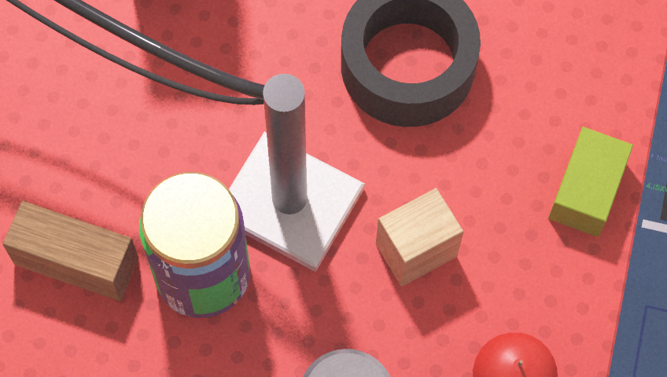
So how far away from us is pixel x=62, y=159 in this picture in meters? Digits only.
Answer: 1.29
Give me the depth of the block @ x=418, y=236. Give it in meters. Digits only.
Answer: 1.21
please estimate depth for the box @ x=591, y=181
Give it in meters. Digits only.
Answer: 1.25
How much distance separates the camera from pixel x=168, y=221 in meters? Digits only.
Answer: 1.13
